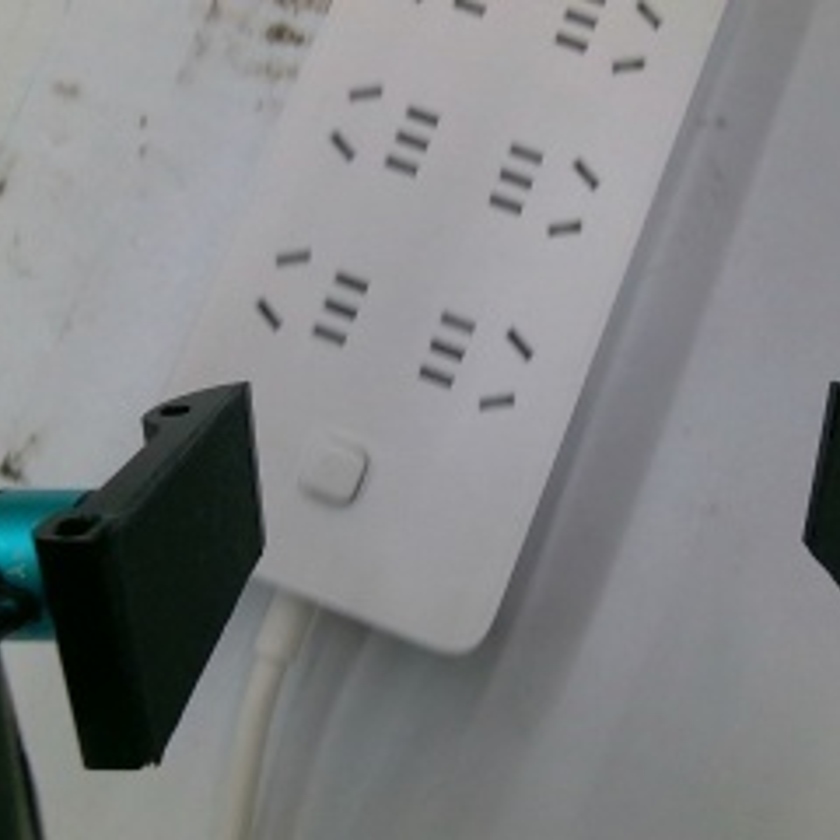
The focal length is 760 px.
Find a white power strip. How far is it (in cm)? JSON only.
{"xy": [425, 271], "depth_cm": 16.9}
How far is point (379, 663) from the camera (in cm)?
18.7
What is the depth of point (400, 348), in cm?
16.7
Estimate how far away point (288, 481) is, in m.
0.16
